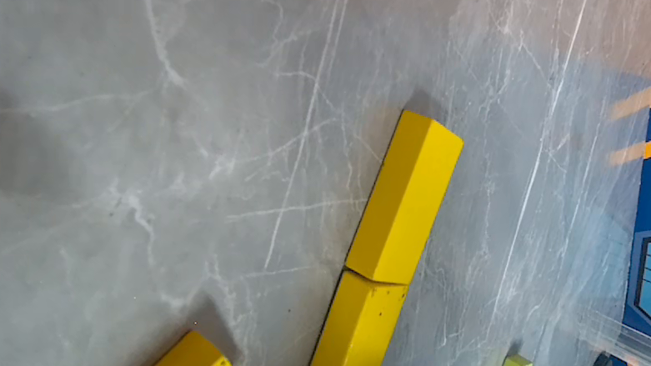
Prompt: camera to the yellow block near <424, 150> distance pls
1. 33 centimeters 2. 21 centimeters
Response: 2. 21 centimeters

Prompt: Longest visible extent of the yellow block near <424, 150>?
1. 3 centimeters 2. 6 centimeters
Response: 2. 6 centimeters

